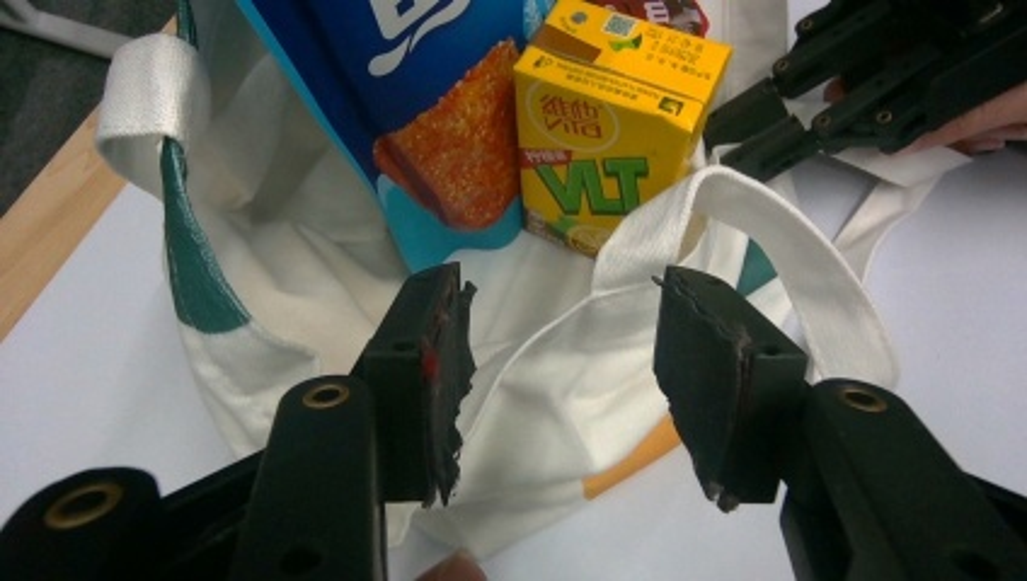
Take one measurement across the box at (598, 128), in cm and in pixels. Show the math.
True size: about 6.3 cm
Edge pixels: (516, 98), (687, 161)
Apparent size = sqrt((687 - 516)^2 + (161 - 98)^2) = 182 px
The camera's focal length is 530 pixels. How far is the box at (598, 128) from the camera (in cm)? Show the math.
Distance from the camera = focal length * true size / apparent size = 530 * 6.3 / 182 = 18.3 cm
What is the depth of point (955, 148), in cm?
24.7
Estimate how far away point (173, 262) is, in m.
0.133
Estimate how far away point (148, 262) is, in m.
0.279
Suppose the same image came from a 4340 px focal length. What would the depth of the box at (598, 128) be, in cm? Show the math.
Distance from the camera = focal length * true size / apparent size = 4340 * 6.3 / 182 = 150.2 cm
